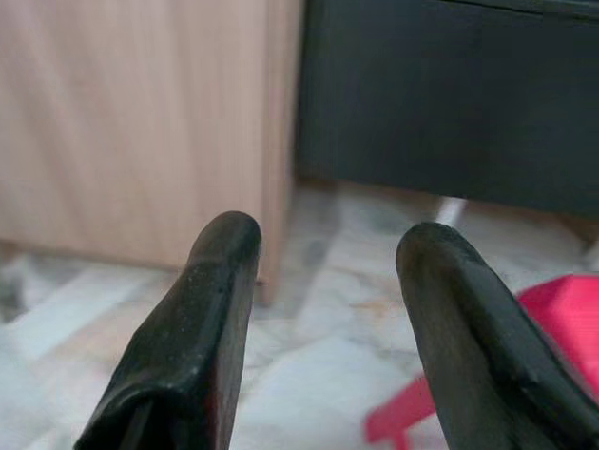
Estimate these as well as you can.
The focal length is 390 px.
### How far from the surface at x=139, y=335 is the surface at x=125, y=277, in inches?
32.6 inches

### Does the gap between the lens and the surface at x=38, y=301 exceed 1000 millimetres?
no

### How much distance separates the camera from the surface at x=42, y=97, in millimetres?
505 millimetres

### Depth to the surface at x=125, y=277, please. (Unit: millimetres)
812 millimetres

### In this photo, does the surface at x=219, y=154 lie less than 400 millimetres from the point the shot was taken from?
no

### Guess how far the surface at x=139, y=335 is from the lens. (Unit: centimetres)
6.4 centimetres

